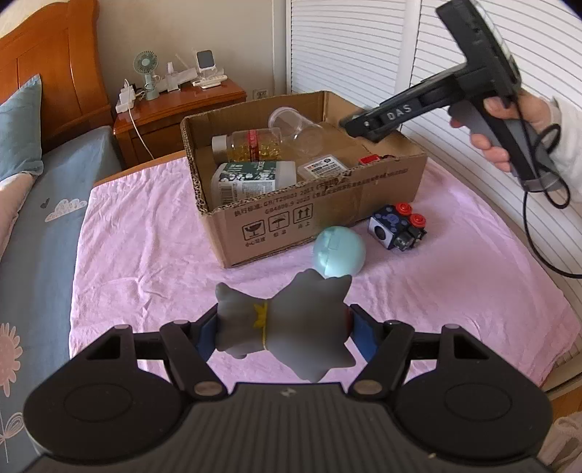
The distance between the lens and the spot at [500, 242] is 27.8 cm.
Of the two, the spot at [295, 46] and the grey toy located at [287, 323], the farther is the spot at [295, 46].
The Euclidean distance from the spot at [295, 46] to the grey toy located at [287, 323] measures 130.2 cm.
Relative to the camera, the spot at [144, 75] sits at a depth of 78.6 cm.
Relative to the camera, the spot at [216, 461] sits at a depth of 3.7 cm.
